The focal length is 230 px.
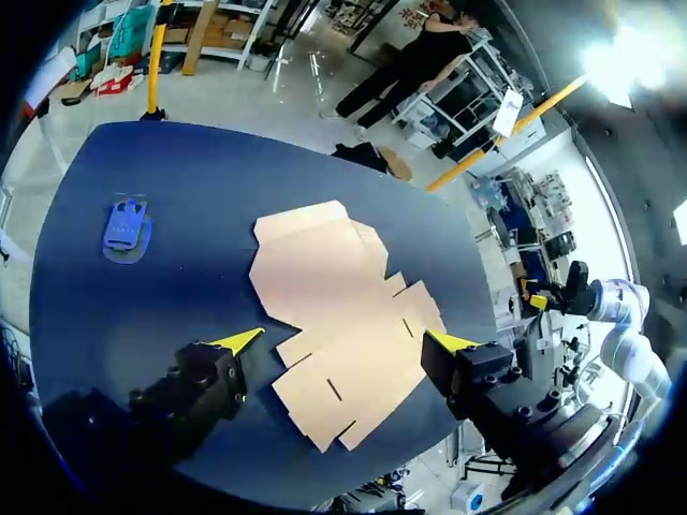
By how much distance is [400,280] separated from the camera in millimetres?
450

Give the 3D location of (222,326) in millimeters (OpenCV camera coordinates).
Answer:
(-157, 96, 249)

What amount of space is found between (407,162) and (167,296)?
2562 mm

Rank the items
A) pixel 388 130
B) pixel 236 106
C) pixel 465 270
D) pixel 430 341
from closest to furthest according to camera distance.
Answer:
1. pixel 430 341
2. pixel 465 270
3. pixel 236 106
4. pixel 388 130

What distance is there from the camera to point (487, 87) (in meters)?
2.084

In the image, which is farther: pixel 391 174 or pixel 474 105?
pixel 474 105

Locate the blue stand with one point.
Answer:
(127, 227)

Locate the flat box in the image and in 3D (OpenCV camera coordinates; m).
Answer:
(344, 311), at (-0.002, 0.095, 0.353)

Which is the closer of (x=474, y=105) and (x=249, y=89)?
(x=249, y=89)

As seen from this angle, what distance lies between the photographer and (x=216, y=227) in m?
0.290

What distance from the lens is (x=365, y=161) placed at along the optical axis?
1706 mm

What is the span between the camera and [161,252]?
0.760 feet

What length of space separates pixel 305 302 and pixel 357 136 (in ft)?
6.857

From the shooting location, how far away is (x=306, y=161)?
1.434 ft

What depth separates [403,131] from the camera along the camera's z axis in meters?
2.676

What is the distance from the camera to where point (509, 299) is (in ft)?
6.104

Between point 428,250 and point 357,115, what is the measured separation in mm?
2272

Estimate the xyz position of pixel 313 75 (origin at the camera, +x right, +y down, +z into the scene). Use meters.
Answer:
(-0.388, -2.190, 2.172)

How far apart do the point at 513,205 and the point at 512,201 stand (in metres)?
0.096
